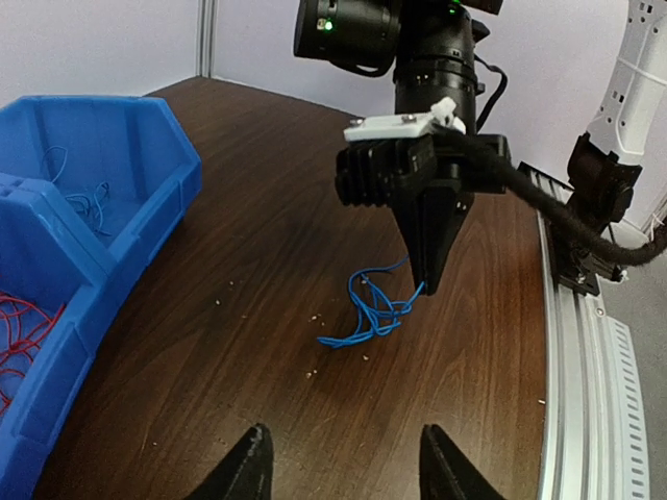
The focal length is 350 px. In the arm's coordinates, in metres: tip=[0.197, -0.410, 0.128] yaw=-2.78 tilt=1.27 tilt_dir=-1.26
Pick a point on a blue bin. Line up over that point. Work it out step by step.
Blue bin: at (121, 153)
Spot straight below the gripper: below the image
Error right in the image ≈ -0.212 m
Error up in the image ≈ 0.243 m
Image right, in the arm's axes = (cos(yaw), sin(yaw)) = (cos(-2.78), sin(-2.78)) = (-0.935, -0.354)
Image up, in the arm's axes = (-sin(yaw), cos(yaw)) = (0.354, -0.935)
Move = error right × image right + error up × image up = -0.212 × (-0.935, -0.354) + 0.243 × (0.354, -0.935) = (0.284, -0.152) m
New position = tip + move = (0.197, -0.410) + (0.284, -0.152) = (0.481, -0.562) m
Length of the move = √(0.284² + (-0.152)²) = 0.322 m
Already lined up (within 0.02 m)? 0.322 ≥ 0.02, so no
